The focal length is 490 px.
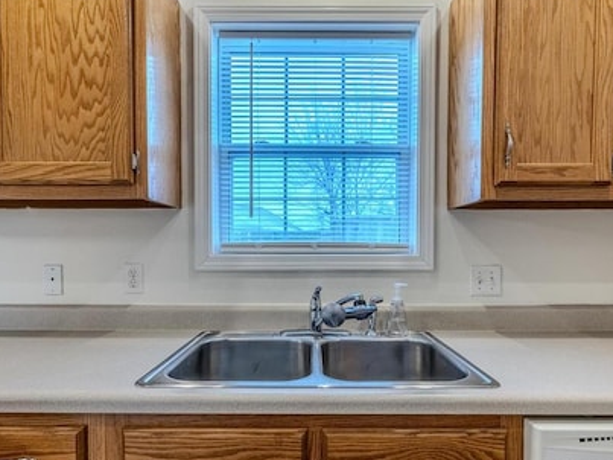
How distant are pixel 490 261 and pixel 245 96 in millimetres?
1118

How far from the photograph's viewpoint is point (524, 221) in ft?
5.94

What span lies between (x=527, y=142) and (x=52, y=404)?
56.1 inches

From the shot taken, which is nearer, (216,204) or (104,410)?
(104,410)

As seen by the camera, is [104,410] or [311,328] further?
[311,328]

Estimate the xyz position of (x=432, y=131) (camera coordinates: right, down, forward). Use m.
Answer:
(0.47, -0.36, 1.83)

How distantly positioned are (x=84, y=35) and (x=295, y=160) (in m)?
0.81

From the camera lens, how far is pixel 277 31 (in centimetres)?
189

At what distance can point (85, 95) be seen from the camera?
1.45m

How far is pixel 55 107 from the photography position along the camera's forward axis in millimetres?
1449

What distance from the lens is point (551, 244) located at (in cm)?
181

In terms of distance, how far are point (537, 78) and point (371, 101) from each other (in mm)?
625

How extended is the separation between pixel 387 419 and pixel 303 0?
1.51 metres

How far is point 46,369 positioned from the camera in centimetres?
123

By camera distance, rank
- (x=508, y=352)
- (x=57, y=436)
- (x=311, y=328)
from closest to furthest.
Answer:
1. (x=57, y=436)
2. (x=508, y=352)
3. (x=311, y=328)

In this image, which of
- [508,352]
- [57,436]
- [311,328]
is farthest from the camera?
[311,328]

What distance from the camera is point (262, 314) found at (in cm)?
177

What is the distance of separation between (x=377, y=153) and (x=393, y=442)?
1.15m

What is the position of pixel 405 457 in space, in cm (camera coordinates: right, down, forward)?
(22, 50, 105)

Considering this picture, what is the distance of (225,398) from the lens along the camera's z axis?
41.2 inches

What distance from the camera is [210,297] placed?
181 centimetres

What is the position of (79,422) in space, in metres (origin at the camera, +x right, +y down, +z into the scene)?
(-0.50, 0.43, 1.06)

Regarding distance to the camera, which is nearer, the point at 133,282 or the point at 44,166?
the point at 44,166
